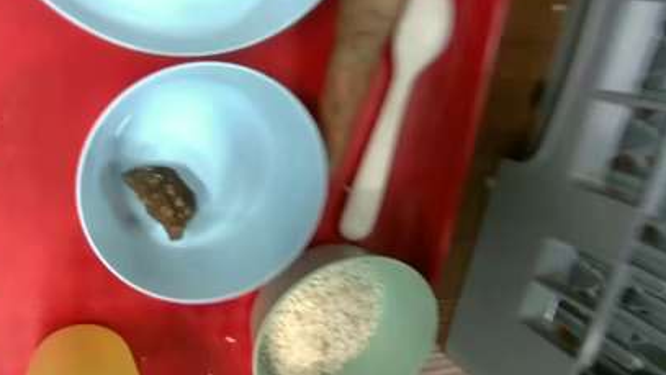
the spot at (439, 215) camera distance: 36 cm
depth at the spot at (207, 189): 29 cm
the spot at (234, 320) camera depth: 33 cm
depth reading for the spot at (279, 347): 33 cm
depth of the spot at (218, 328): 33 cm
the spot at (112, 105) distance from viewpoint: 24 cm
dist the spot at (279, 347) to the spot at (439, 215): 13 cm
